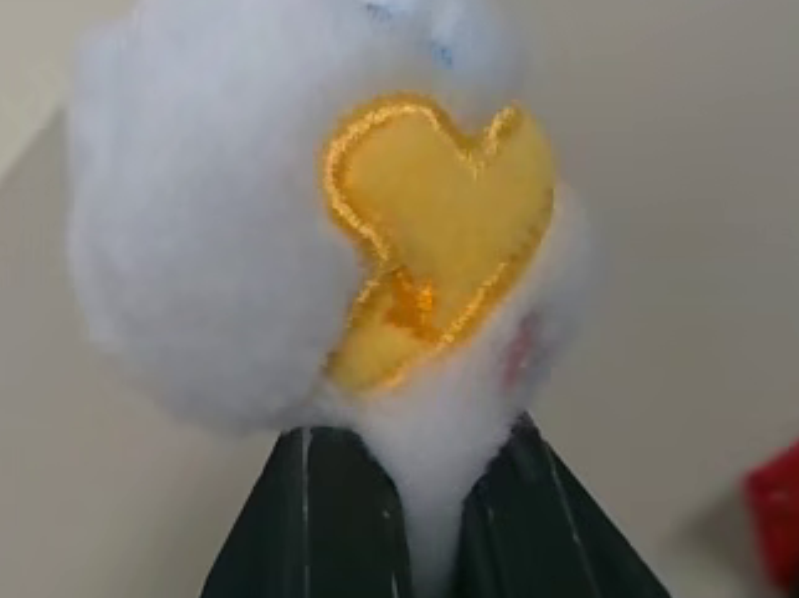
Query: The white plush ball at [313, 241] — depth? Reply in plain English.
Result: The white plush ball at [313, 241] is at a depth of 7.6 centimeters.
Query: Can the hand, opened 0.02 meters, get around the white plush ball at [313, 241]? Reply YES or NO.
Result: NO
